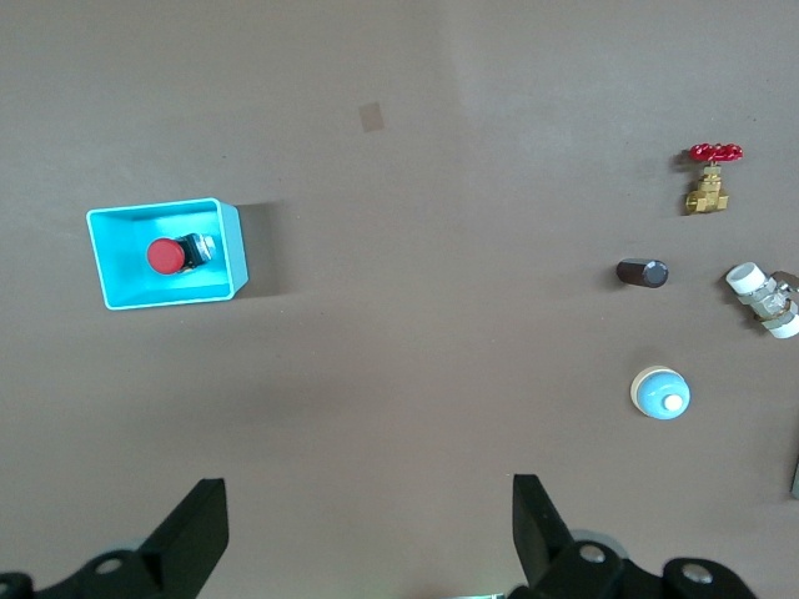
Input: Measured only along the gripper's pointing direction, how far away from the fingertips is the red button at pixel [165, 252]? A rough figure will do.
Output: 349 mm
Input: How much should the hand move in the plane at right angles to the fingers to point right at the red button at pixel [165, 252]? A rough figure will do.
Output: left: 240 mm, up: 87 mm
